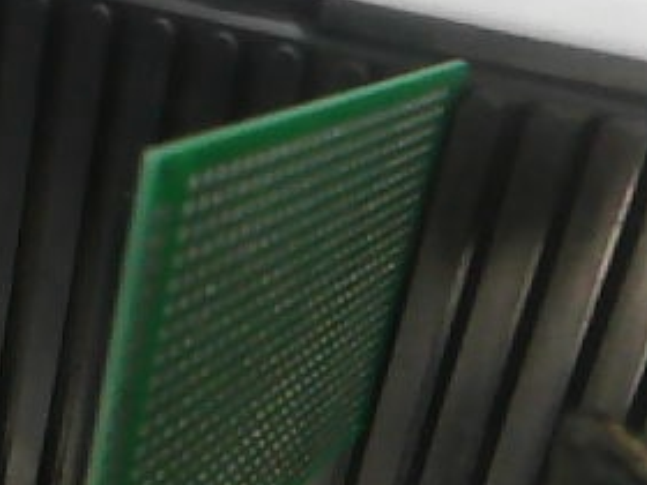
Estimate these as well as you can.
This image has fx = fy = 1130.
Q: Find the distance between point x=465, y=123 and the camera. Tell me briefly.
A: The distance from the camera to point x=465, y=123 is 16.2 centimeters.
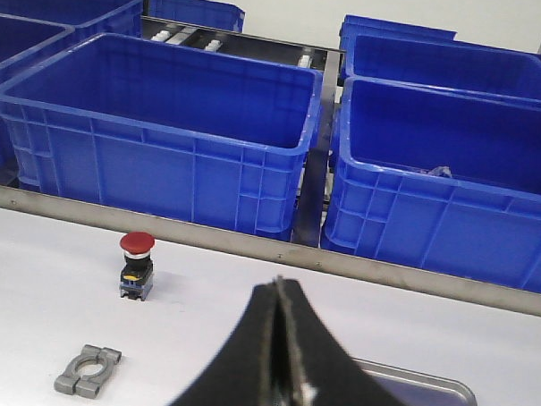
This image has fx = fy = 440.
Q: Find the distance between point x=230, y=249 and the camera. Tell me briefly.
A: The distance from the camera to point x=230, y=249 is 64.0 centimeters.
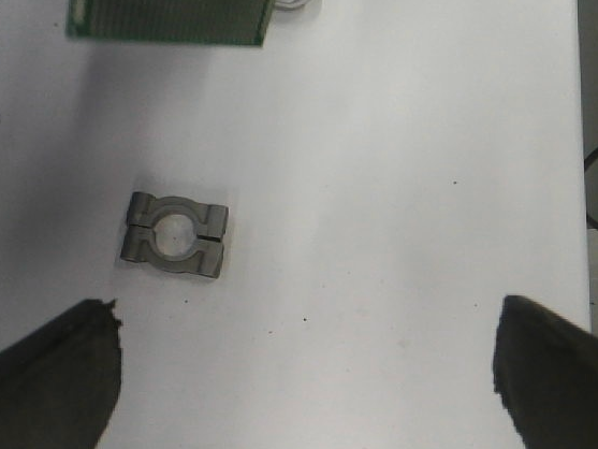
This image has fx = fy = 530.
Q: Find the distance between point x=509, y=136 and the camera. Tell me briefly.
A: The distance from the camera to point x=509, y=136 is 32.6 centimeters.
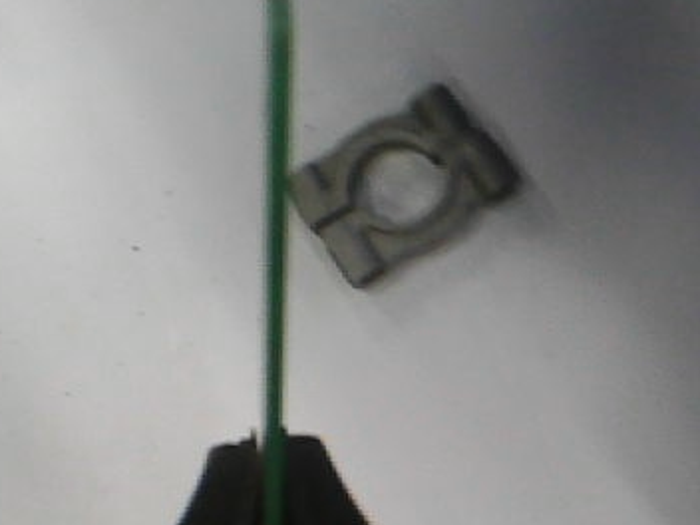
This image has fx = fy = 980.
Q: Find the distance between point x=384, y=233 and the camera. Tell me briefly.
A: The distance from the camera to point x=384, y=233 is 26.6 centimeters.
